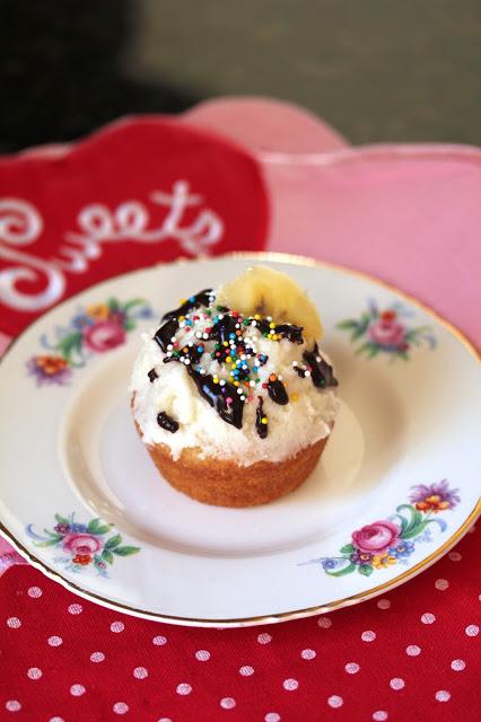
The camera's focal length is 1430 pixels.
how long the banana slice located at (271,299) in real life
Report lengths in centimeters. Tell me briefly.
Roughly 3.4cm at its longest.

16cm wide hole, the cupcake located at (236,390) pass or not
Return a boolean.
True

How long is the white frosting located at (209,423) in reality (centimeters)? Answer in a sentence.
It comes to about 6.7cm.

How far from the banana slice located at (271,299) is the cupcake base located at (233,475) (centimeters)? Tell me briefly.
About 6.0cm.

